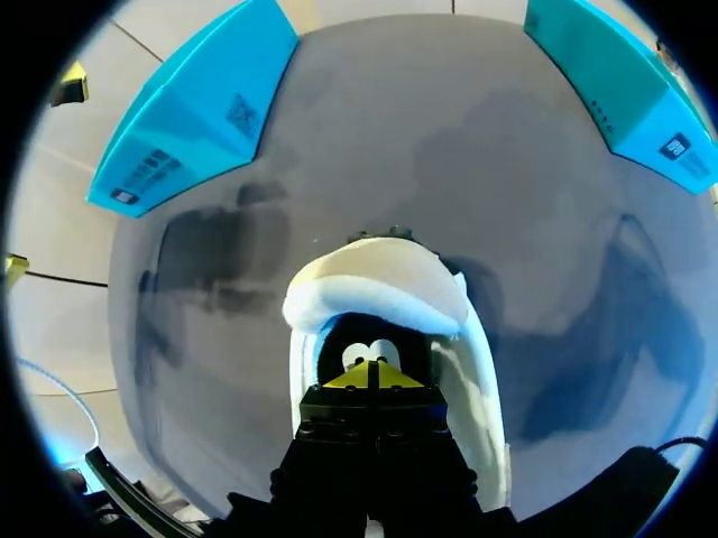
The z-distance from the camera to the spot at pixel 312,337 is 8.8 centimetres.
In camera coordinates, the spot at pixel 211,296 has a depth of 20.5 centimetres.
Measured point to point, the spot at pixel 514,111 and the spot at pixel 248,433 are 43.1 centimetres apart.
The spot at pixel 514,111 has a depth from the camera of 16.3 centimetres.
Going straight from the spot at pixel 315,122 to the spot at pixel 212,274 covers 19.2 centimetres.
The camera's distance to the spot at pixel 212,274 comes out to 20.7 centimetres.
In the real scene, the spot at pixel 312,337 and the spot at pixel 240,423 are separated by 20.3 centimetres, point to point.
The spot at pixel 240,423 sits 18.5 centimetres from the camera.
